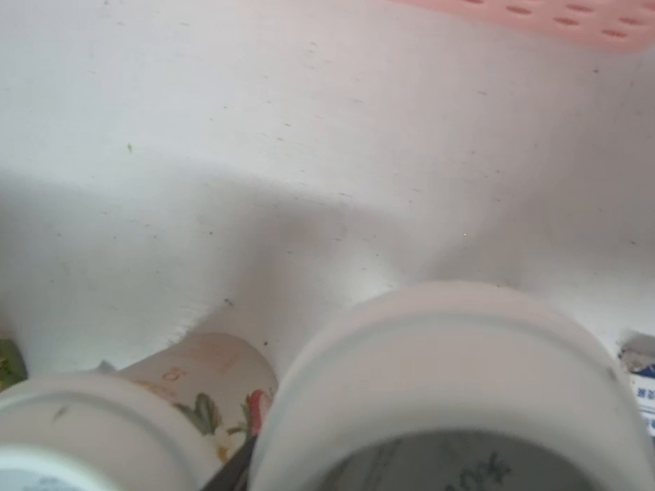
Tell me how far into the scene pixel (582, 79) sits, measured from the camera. Pixel (582, 79) is at a depth of 143 millimetres.
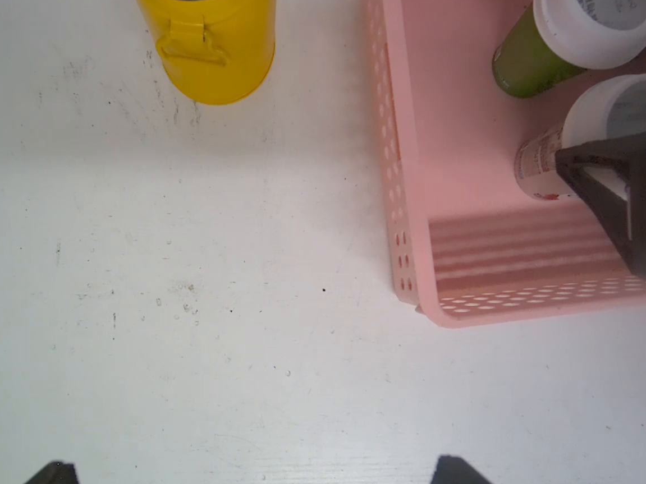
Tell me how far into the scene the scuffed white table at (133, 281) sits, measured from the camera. The scuffed white table at (133, 281) is at a depth of 272 millimetres.
